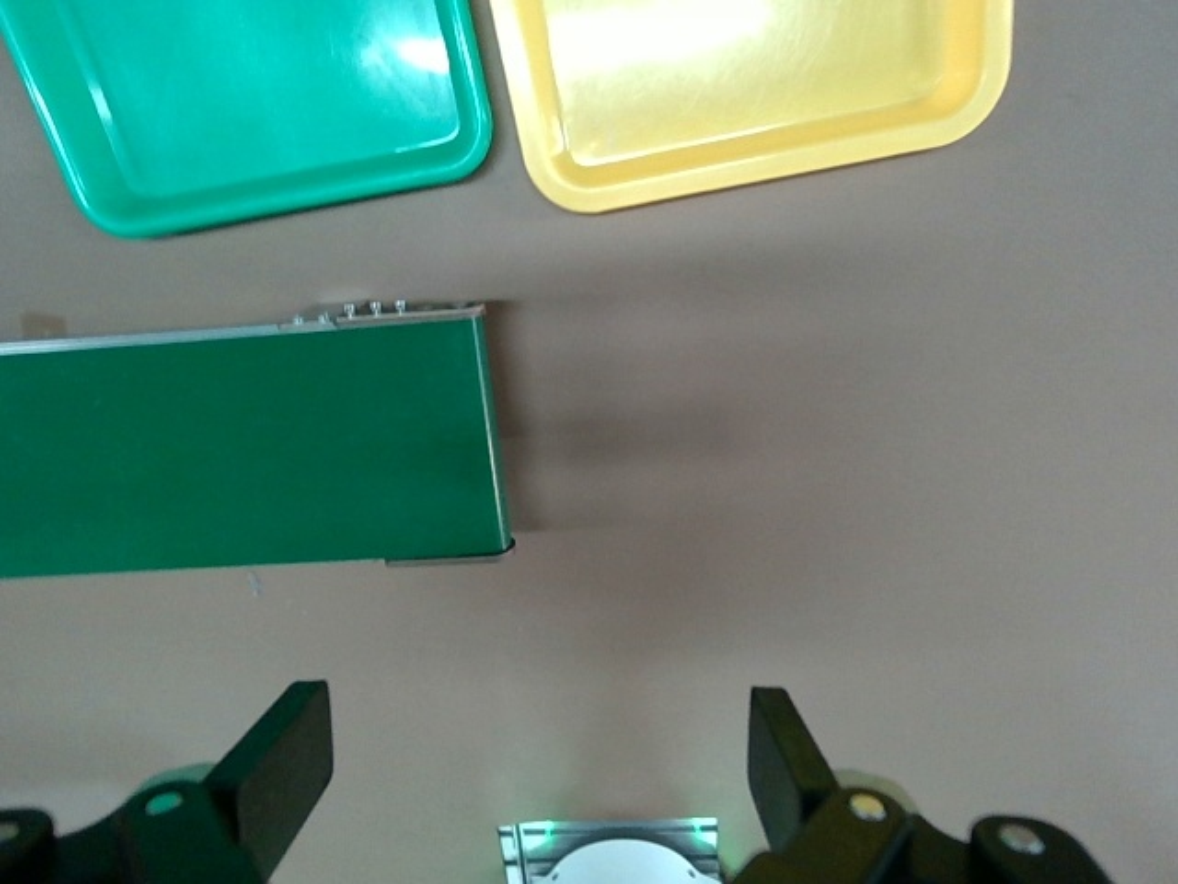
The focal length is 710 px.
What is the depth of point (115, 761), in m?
0.625
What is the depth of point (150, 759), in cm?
62.3
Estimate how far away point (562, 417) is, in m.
0.487
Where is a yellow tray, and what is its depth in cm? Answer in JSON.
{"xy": [645, 100], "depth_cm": 40.9}
